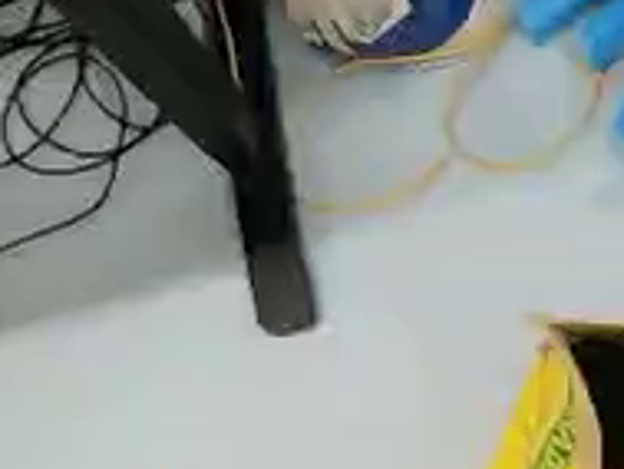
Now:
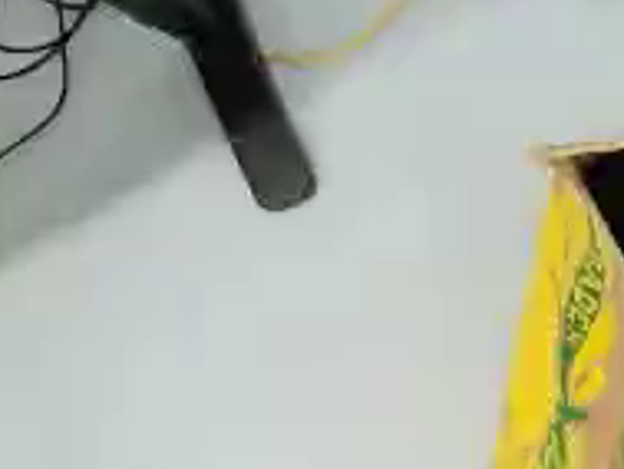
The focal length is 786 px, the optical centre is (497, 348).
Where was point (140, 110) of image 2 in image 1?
[170, 224]
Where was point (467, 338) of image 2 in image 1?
out of view
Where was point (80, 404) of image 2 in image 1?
out of view
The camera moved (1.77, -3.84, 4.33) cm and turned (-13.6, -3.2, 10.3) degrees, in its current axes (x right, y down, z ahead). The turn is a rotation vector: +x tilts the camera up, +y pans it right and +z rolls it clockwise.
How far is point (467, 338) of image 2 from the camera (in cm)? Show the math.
Match in image 1: out of view, so can't triangulate
Depth by eye ≈ 87.5 cm
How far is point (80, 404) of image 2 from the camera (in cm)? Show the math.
Match in image 1: out of view, so can't triangulate
Depth by eye ≈ 96.8 cm
